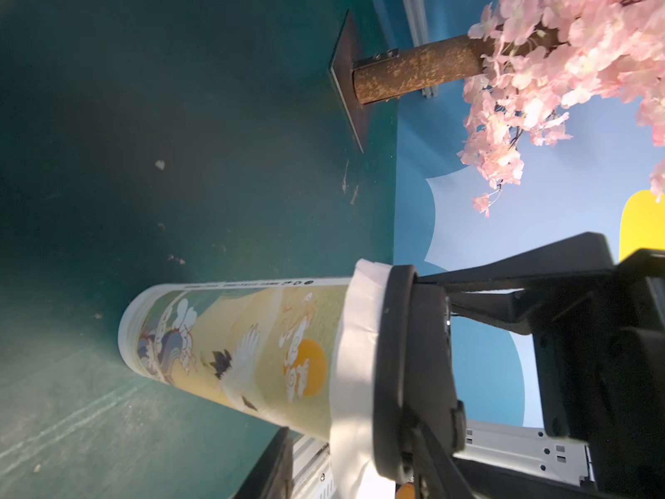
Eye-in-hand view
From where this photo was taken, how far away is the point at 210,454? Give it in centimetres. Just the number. 23.3
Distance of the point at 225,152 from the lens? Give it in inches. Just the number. 9.5
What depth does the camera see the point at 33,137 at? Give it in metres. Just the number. 0.146
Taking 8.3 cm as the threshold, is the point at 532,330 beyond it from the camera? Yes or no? Yes
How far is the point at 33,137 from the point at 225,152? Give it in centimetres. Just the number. 11.2
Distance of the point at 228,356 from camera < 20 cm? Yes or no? Yes
